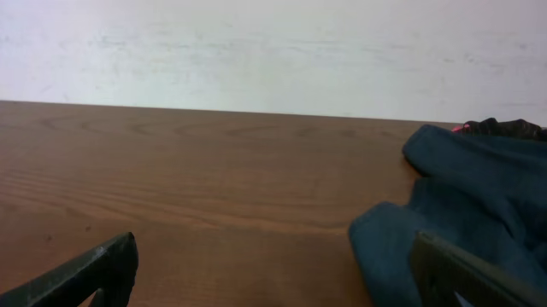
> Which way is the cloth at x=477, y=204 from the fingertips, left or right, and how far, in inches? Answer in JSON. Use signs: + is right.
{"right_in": 9.5}
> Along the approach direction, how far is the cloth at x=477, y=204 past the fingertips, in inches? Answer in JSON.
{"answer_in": 7.8}
